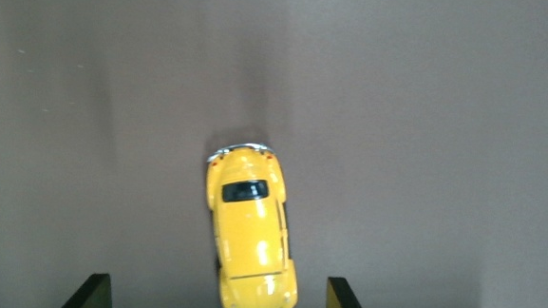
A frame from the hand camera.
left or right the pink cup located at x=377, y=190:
not visible
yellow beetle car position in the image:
x=251, y=228
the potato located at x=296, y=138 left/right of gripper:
not in view
